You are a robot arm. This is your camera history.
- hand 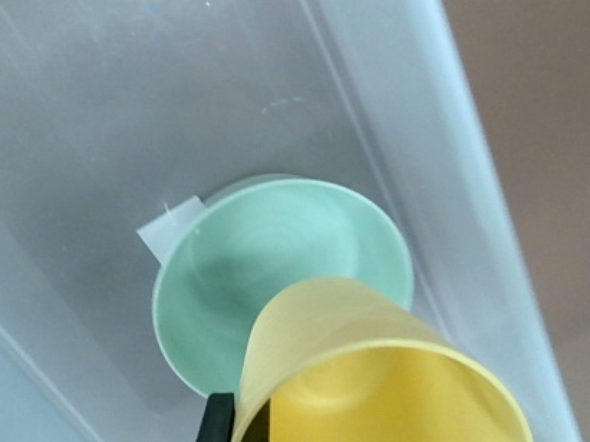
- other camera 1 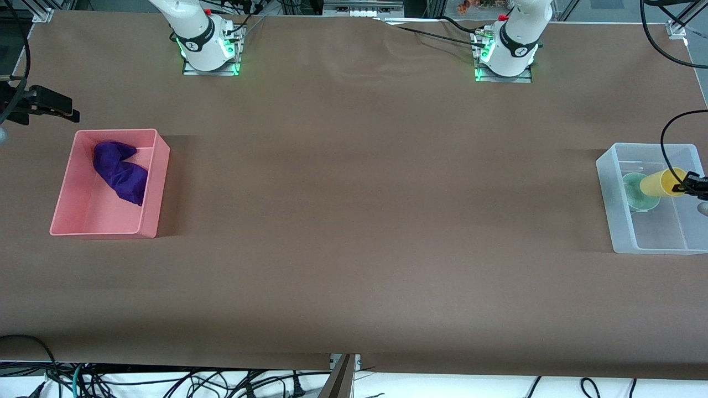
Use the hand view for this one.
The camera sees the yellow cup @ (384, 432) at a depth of 20.3 cm.
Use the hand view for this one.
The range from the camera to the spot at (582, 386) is 38.8 cm.
